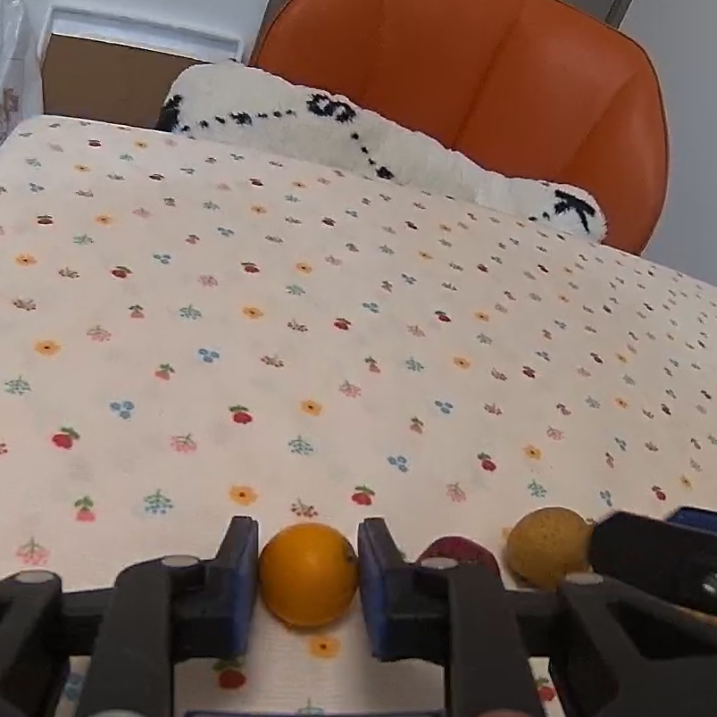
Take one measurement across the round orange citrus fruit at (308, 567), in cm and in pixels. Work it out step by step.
Actual size ~ 2.6 cm
Edge pixels: (308, 522), (308, 627)
Size in pixels = 627 - 522 = 105 px
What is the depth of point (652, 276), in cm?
45.6
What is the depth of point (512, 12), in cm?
67.6
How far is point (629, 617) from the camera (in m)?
0.086
